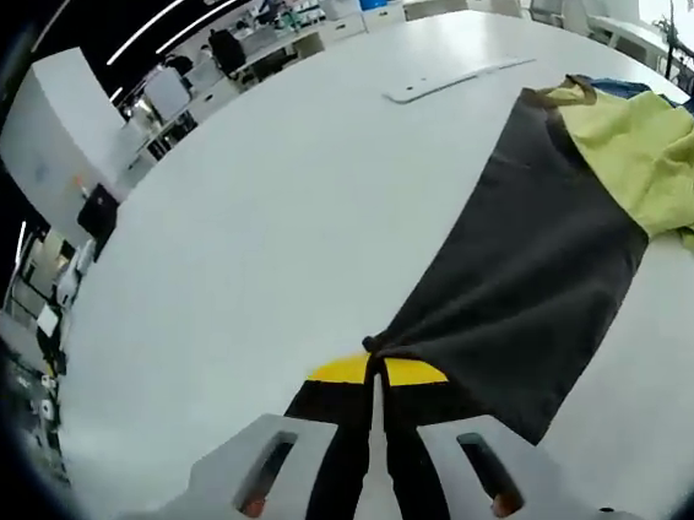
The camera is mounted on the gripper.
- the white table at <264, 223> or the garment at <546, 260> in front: The garment
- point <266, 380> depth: 17.2 cm
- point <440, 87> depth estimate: 27.0 cm
